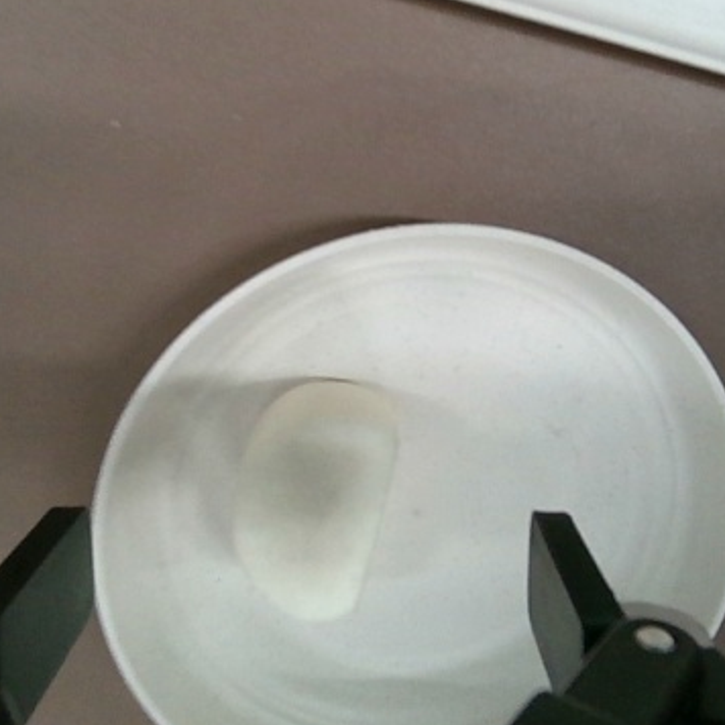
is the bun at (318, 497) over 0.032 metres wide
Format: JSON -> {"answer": true}
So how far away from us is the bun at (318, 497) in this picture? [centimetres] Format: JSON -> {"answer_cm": 23.9}
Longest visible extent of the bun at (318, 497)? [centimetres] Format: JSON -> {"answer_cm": 7.3}
